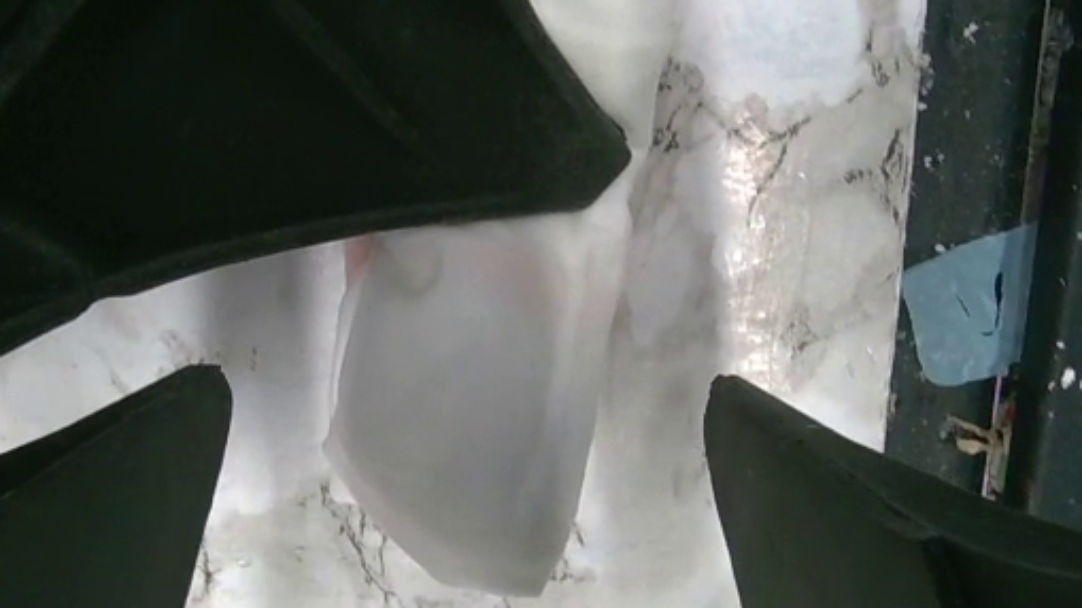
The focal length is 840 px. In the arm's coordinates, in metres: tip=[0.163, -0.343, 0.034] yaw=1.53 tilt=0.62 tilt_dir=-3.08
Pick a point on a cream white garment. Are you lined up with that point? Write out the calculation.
Cream white garment: pixel (472, 326)
Where the gripper would land if lowered vertically: (454, 397)
Error right in the picture ≈ 0.004 m
Error up in the picture ≈ 0.016 m
Picture right, in the arm's axes = (cos(yaw), sin(yaw)) = (cos(1.53), sin(1.53)) = (0.041, 0.999)
Picture up, in the arm's axes = (-sin(yaw), cos(yaw)) = (-0.999, 0.041)
Move = error right · picture right + error up · picture up = 0.004 · (0.041, 0.999) + 0.016 · (-0.999, 0.041) = (-0.016, 0.005) m
Target = tip + move = (0.163, -0.343) + (-0.016, 0.005) = (0.147, -0.338) m
Length of the move = √((-0.016)² + 0.005²) = 0.017 m
Lined up (within 0.02 m)? 0.017 < 0.02, so yes
